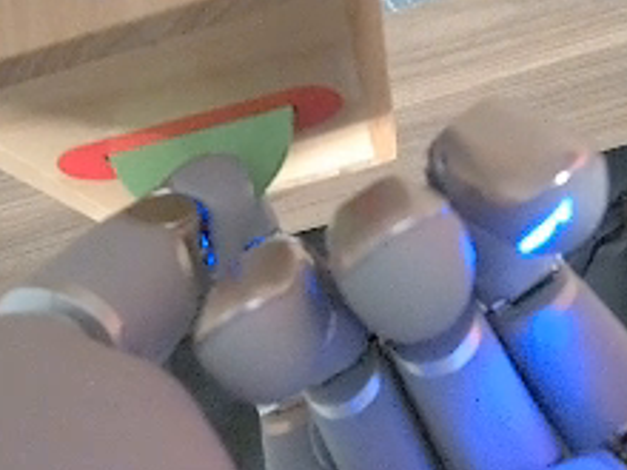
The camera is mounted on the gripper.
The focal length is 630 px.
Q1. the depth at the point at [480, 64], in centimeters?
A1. 34.3

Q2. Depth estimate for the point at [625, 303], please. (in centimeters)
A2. 49.6

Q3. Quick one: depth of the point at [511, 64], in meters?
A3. 0.349

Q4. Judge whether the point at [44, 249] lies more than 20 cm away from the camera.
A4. yep

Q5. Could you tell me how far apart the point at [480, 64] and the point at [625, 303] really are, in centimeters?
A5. 25.7

